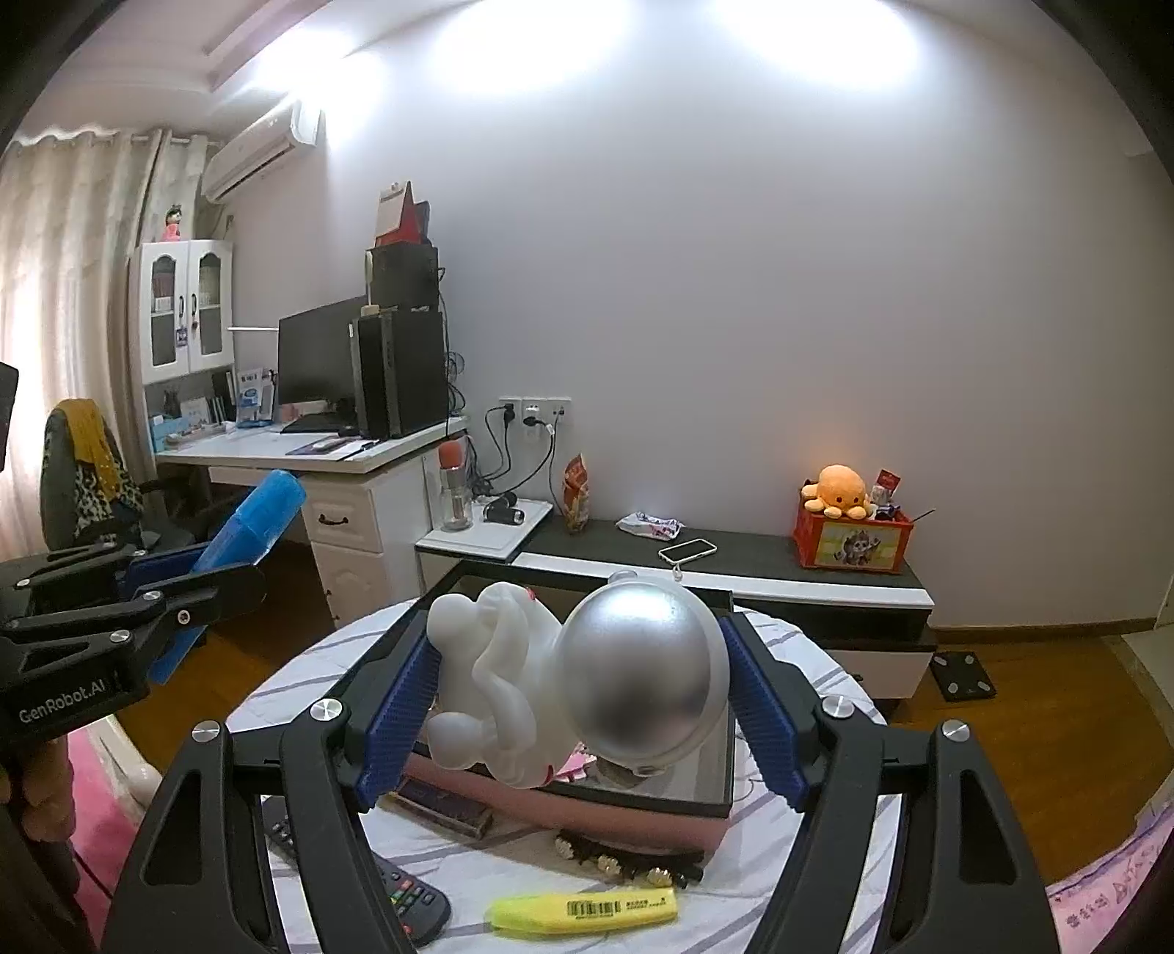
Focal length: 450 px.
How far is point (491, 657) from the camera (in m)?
0.09
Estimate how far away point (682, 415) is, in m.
1.28
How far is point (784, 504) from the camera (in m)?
1.28
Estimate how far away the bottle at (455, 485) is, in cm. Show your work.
Actual size ~ 26.6 cm
Edges: (453, 439), (457, 530)
Size in the image = sqrt((457 - 453)**2 + (530 - 439)**2) = 91 px
Distance from the camera = focal length * actual size / size in the image = 450 * 26.6 / 91 = 131.5 cm
